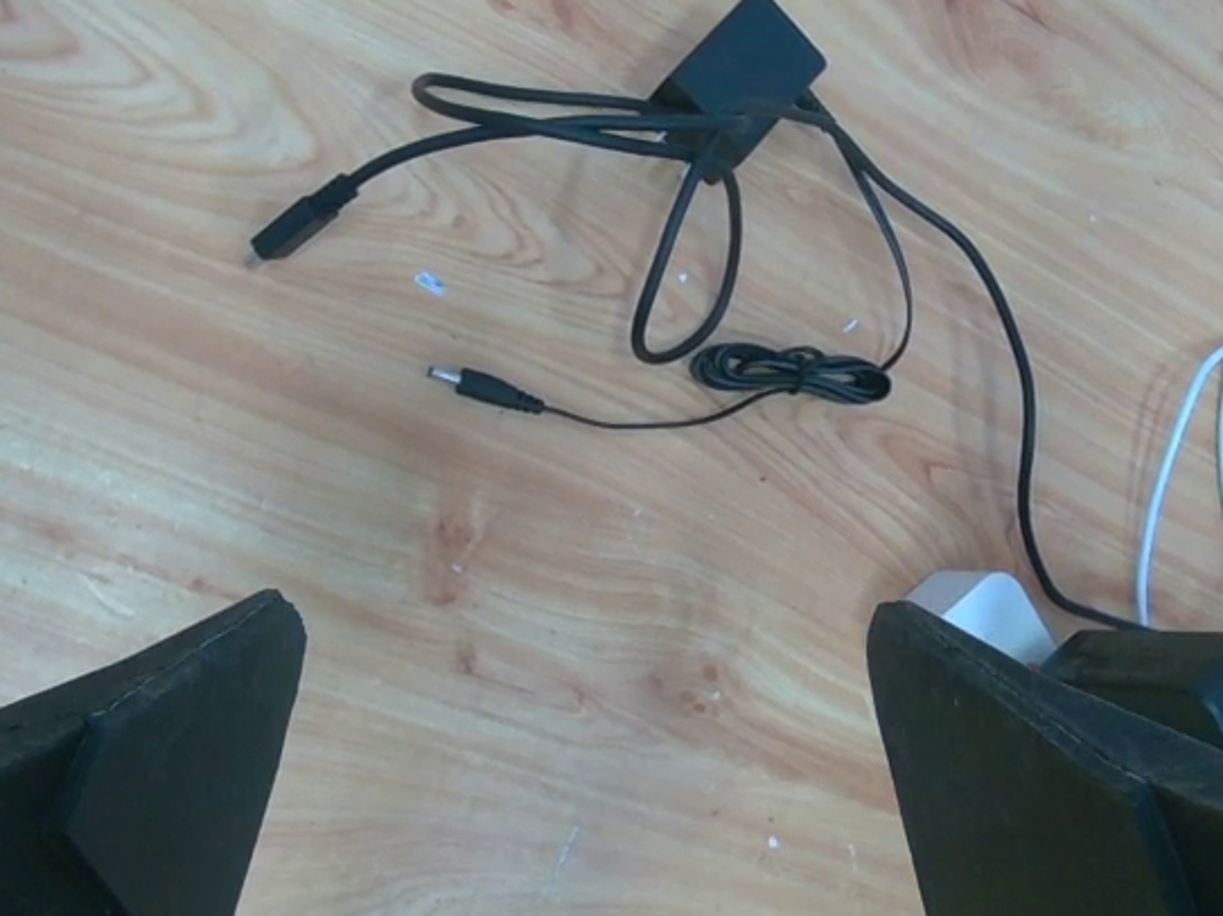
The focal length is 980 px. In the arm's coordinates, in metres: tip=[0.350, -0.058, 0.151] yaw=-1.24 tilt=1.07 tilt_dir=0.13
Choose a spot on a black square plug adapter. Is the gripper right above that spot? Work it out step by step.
Black square plug adapter: pixel (752, 66)
Where the gripper would land: (426, 627)
Error right in the image ≈ 0.086 m
Error up in the image ≈ 0.174 m
Image right, in the arm's axes = (cos(yaw), sin(yaw)) = (cos(-1.24), sin(-1.24)) = (0.325, -0.946)
Image up, in the arm's axes = (-sin(yaw), cos(yaw)) = (0.946, 0.325)
Move = error right · image right + error up · image up = 0.086 · (0.325, -0.946) + 0.174 · (0.946, 0.325) = (0.193, -0.025) m
New position = tip + move = (0.350, -0.058) + (0.193, -0.025) = (0.543, -0.083) m
Length of the move = √(0.193² + (-0.025)²) = 0.195 m
Lined up (within 0.02 m)? 0.195 ≥ 0.02, so no
